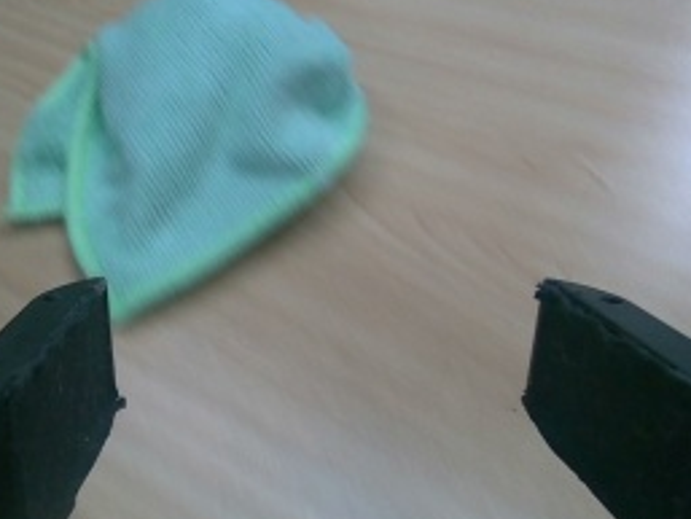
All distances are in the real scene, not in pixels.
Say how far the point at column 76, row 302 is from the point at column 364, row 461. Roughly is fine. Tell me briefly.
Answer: roughly 10 cm
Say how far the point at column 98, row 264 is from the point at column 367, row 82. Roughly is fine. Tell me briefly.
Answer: roughly 16 cm
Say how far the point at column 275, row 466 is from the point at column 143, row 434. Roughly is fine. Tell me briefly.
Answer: roughly 4 cm
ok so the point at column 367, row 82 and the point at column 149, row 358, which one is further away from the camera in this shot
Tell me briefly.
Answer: The point at column 367, row 82, it's more distant.
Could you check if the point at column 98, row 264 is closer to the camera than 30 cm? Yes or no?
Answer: Yes.
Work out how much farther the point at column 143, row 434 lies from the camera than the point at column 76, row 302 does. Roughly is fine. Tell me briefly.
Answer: Close to 8 cm.
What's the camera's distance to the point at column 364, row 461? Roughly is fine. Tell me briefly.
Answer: It's roughly 16 cm from the lens.
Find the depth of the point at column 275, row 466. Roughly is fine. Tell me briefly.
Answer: The depth is 16 cm.
